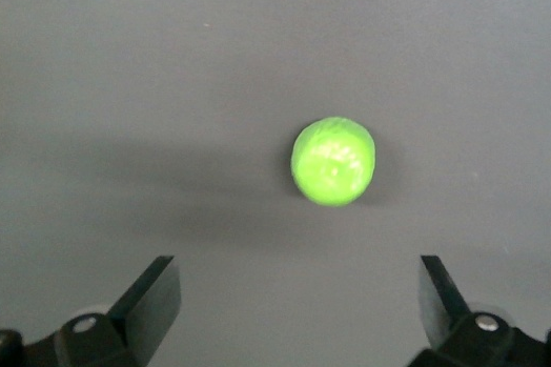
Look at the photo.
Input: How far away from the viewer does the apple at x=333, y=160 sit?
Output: Estimated at 13in.
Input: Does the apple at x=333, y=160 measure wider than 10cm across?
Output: No
